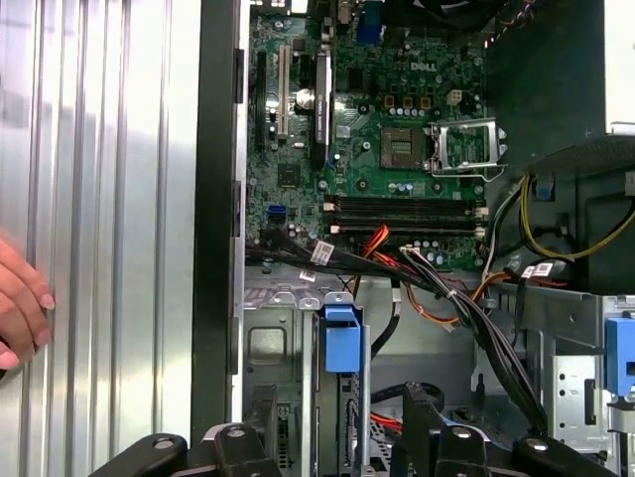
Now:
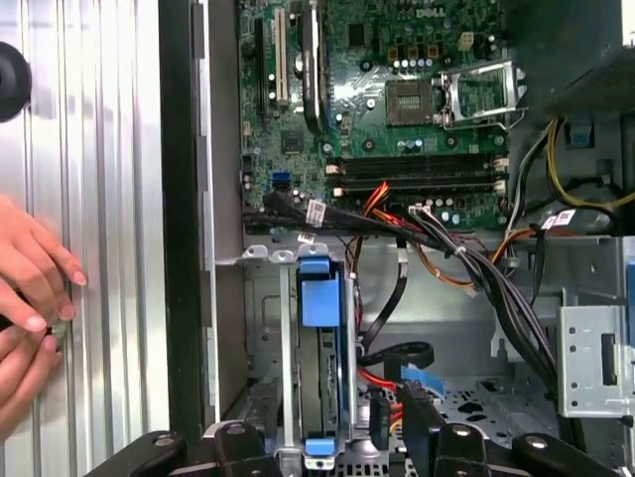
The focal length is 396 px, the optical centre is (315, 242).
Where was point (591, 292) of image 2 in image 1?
[569, 339]
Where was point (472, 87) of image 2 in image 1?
[457, 139]
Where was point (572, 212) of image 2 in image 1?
[550, 265]
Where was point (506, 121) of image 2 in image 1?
[485, 173]
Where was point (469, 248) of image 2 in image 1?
[459, 292]
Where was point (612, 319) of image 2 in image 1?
[594, 367]
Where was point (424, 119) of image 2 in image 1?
[414, 165]
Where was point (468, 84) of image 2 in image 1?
[454, 136]
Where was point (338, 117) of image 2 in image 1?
[336, 156]
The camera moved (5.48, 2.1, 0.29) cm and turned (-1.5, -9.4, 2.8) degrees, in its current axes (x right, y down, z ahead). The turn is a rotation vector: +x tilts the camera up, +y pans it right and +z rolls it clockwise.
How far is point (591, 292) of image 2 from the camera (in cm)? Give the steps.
In image 1: (569, 339)
Lens distortion: small
With the camera's turn undone = (569, 339) rotated by (1.5, 9.4, -2.8) degrees = (676, 325)
Parallax in x = 676 - 591 = 85 px
Pixels from centre = 676 - 315 = 361 px
Depth = (focal length · move right - pixels from centre · move ahead) / parallax = (396 · 5.48 - 361 · 0.29) / 85 = (2170.08 - 104.69) / 85 = 2065.39 / 85 = 24.3 cm
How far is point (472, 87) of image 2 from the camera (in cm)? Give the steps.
In image 1: (457, 139)
Lens distortion: small
With the camera's turn undone = (457, 139) rotated by (1.5, 9.4, -2.8) degrees = (531, 110)
Parallax in x = 531 - 472 = 59 px
Pixels from centre = 531 - 315 = 216 px
Depth = (focal length · move right - pixels from centre · move ahead) / parallax = (396 · 5.48 - 216 · 0.29) / 59 = (2170.08 - 62.64) / 59 = 2107.44 / 59 = 35.7 cm
